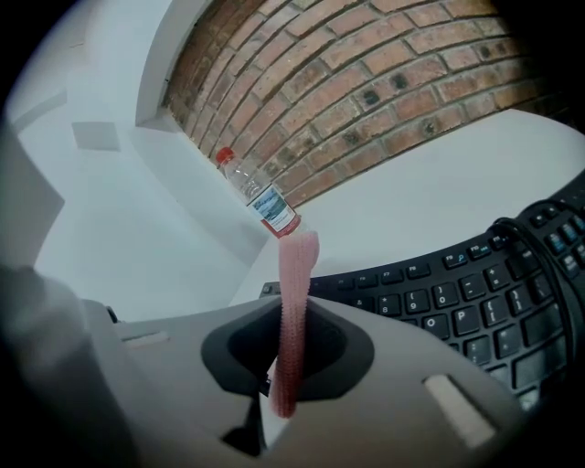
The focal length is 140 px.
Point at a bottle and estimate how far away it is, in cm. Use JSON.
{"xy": [260, 196], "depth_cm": 22.4}
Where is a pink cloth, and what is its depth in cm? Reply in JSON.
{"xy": [299, 248], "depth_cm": 9.5}
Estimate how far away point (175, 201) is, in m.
0.355
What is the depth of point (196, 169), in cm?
42.3
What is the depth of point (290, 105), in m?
0.268
